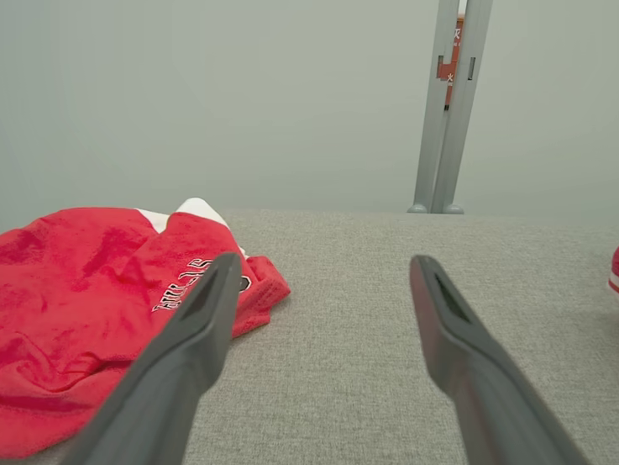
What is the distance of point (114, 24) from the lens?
2.080ft

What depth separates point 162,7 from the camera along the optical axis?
24.55 inches

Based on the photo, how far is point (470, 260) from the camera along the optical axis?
1.157 ft

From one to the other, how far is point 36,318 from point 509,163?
72.7cm

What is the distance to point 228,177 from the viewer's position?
747mm

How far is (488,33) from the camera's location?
2.077 feet

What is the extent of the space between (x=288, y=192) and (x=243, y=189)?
82 mm

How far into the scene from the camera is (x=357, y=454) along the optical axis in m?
0.201

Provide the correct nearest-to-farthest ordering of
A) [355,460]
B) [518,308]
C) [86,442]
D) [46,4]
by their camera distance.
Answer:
[86,442] → [355,460] → [518,308] → [46,4]

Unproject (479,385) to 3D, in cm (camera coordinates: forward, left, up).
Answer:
(7.0, -2.9, -2.7)

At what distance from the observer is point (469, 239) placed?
389 mm

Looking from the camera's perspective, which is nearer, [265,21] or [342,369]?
[342,369]

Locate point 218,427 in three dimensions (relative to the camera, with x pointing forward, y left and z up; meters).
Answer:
(0.214, 0.048, -0.104)

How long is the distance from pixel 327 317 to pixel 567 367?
0.503 feet

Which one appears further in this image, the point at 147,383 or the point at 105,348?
the point at 105,348

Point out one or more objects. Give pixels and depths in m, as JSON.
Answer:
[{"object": "rumpled red cloth jersey", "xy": [26, 325], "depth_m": 0.252}]

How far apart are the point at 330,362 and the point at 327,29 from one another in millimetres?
549

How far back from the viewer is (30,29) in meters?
0.636
